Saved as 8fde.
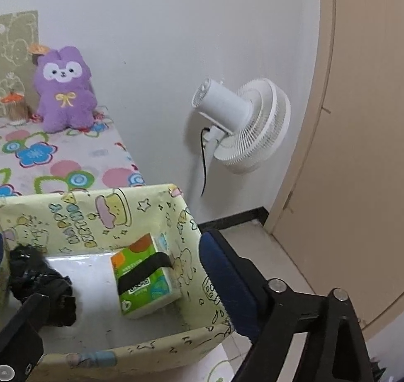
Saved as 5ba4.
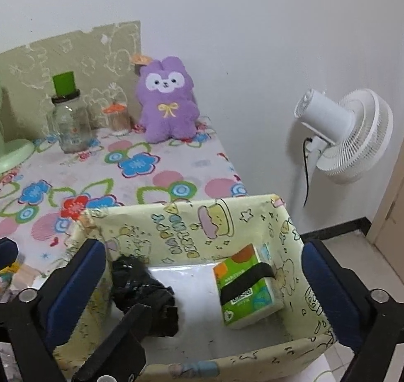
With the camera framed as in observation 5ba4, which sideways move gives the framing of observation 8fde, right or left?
right

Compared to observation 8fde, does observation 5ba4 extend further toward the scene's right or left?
left

